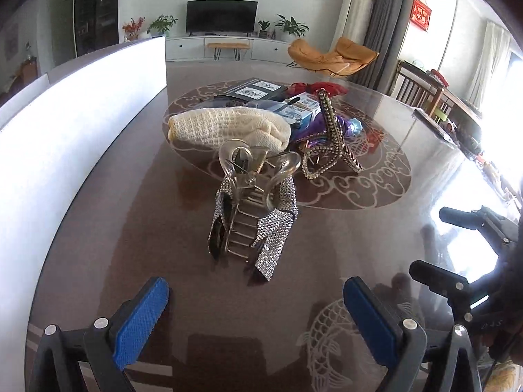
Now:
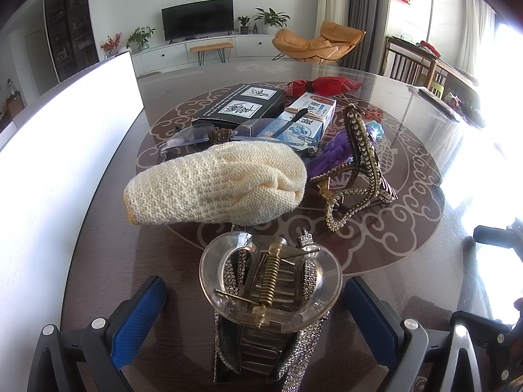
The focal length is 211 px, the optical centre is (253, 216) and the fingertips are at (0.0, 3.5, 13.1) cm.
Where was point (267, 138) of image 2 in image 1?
[268, 110]
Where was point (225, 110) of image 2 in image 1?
[239, 92]
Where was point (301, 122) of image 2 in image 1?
[295, 109]
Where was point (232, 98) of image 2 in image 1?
[246, 86]
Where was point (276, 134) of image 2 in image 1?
[275, 111]
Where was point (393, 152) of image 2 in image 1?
[369, 145]
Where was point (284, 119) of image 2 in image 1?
[282, 103]
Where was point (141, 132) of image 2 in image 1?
[161, 104]
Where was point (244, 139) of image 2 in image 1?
[253, 107]
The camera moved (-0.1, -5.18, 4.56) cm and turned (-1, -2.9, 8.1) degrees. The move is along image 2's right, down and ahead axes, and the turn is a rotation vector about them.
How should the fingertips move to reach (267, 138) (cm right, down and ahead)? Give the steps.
Match in image 1: (268, 110)
Lens distortion: too large to triangulate
Depth ≈ 14.1 cm
Right of the camera ≈ 1.0 cm
Down from the camera ≈ -5.6 cm
From the fingertips = (right, down, depth) - fingertips = (1.0, -5.6, 14.1) - (0.0, 3.5, 13.1) = (1.0, -9.1, 1.0) cm
Between the fingers? no
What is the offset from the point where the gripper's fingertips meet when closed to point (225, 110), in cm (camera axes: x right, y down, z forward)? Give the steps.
Match in image 1: (239, 92)
Lens distortion: too large to triangulate
Depth ≈ 16.3 cm
Right of the camera ≈ -2.5 cm
Down from the camera ≈ -9.1 cm
From the fingertips = (right, down, depth) - fingertips = (-2.5, -9.1, 16.3) - (0.0, 3.5, 13.1) = (-2.5, -12.6, 3.2) cm
Between the fingers? no
